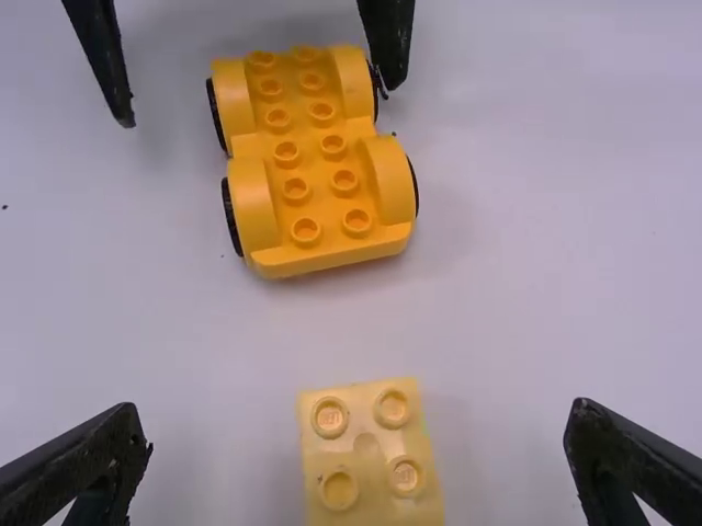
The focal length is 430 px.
Measured sideways from the fingers, the position of the small pale-yellow block is 0.4 centimeters right.
For the arm to point straight at the small pale-yellow block, its up/down shift in the gripper's own frame is 1.4 centimeters down.
